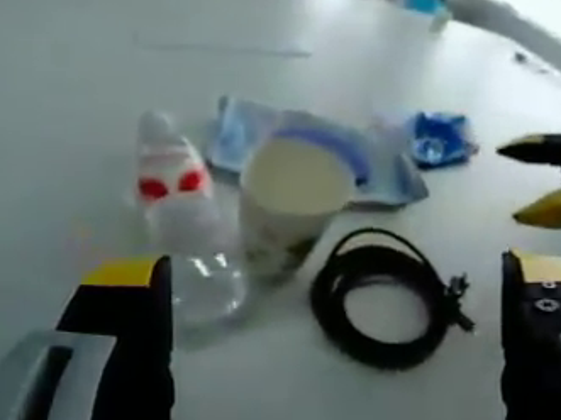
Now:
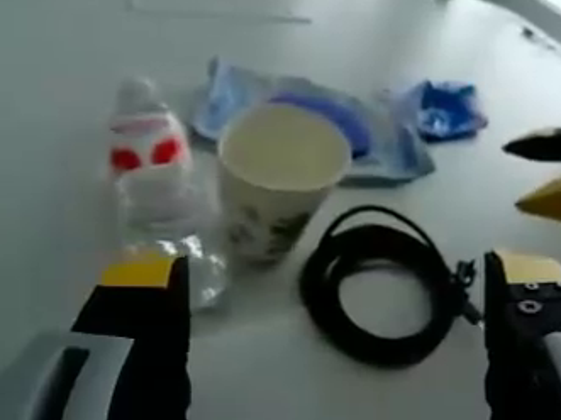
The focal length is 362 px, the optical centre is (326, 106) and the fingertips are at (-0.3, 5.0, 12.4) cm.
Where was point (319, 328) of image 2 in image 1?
[328, 335]
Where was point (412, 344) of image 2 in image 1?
[411, 349]
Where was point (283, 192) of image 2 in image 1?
[296, 216]
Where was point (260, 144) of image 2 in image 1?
[275, 174]
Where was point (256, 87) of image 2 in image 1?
[264, 120]
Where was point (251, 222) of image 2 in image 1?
[269, 243]
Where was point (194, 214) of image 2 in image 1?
[216, 235]
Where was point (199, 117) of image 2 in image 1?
[212, 149]
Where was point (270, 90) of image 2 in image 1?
[276, 123]
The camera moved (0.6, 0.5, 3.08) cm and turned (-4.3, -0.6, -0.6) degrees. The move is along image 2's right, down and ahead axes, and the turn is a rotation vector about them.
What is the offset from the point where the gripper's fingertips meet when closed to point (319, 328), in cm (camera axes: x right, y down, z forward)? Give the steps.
In image 1: (328, 335)
Lens distortion: too large to triangulate
Estimated depth: about 18.3 cm
Right of the camera: about -0.4 cm
Down from the camera: about 13.0 cm
From the fingertips = (right, down, depth) - fingertips = (-0.4, 13.0, 18.3) - (-0.3, 5.0, 12.4) = (-0.1, 8.0, 5.9) cm
If I closed now, would that point be between the fingertips? no
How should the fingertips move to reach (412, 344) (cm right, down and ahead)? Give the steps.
In image 1: (411, 349)
Lens distortion: too large to triangulate
Estimated depth: about 17.7 cm
Right of the camera: about 5.1 cm
Down from the camera: about 14.2 cm
From the fingertips = (right, down, depth) - fingertips = (5.1, 14.2, 17.7) - (-0.3, 5.0, 12.4) = (5.4, 9.2, 5.3) cm
If I closed now, would that point be between the fingertips? no
